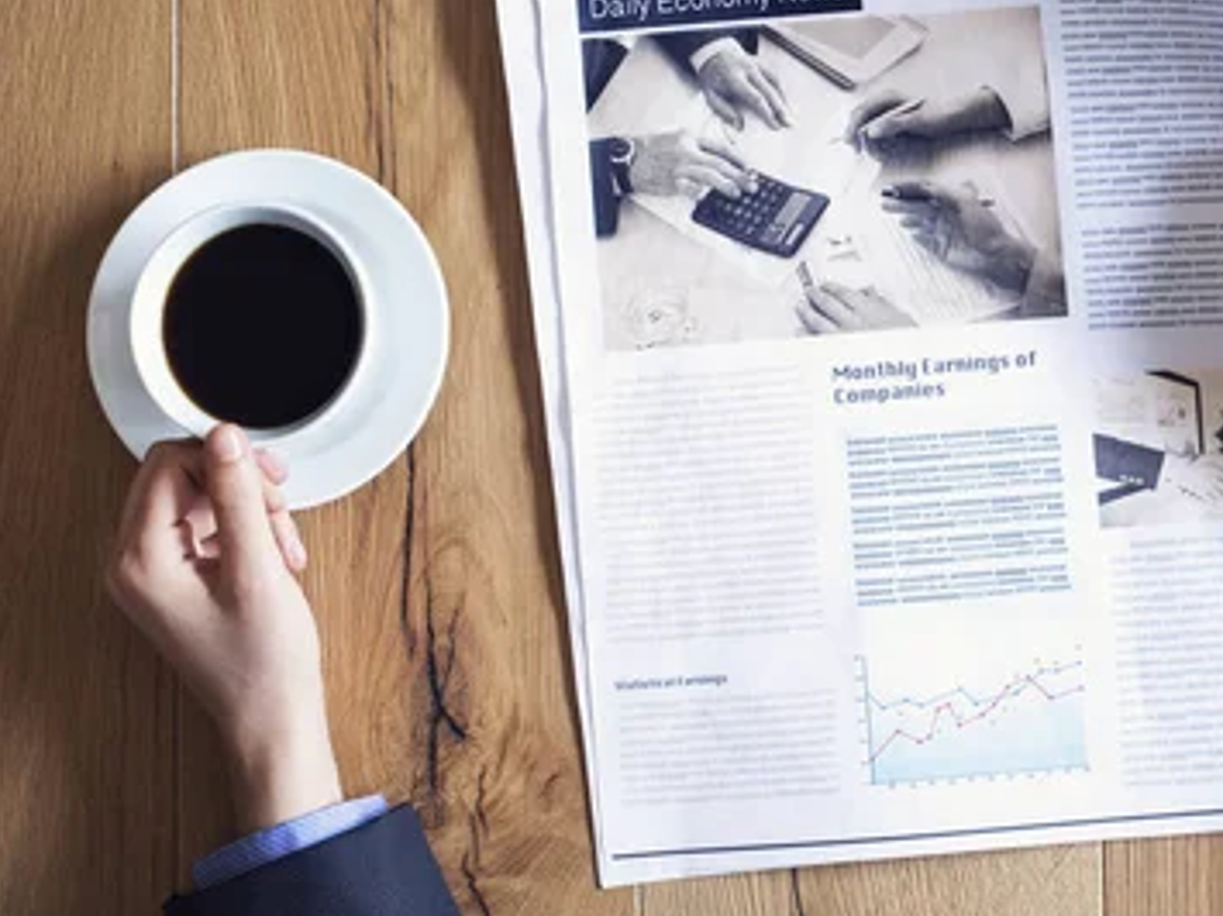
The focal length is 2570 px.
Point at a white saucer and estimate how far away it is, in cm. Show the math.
Position in the image: (387, 315)
Endpoints: (118, 235), (439, 383)
Span in the image = √((439 − 118)² + (383 − 235)²) = 353 px
Actual span ≈ 13.4 cm
Depth = focal length × actual span / span in the image = 2570 × 13.4 / 353 = 97.6 cm
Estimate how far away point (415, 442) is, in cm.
100.7
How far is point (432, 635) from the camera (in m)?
1.005
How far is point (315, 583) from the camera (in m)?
1.004
